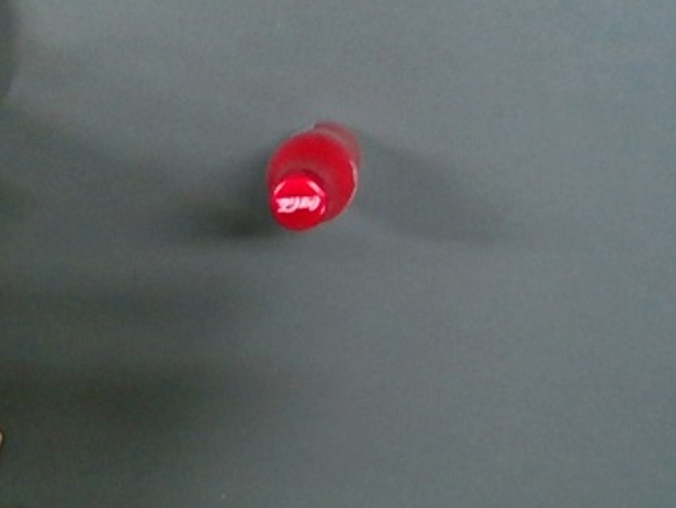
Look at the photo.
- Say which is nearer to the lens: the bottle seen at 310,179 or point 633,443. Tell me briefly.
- The bottle seen at 310,179, by the look of it.
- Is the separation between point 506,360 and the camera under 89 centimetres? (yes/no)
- Yes.
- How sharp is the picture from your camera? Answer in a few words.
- Slightly blurry and grainy
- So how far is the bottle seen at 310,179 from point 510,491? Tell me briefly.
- I'd say 35.8 centimetres.
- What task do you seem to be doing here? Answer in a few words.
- Possibly reaching for the bottle
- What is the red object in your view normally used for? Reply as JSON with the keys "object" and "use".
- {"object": "bottle", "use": "holding a drink"}
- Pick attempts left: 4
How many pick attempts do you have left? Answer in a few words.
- 4 pick attempts
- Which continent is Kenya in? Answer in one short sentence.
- Kenya is in Africa.
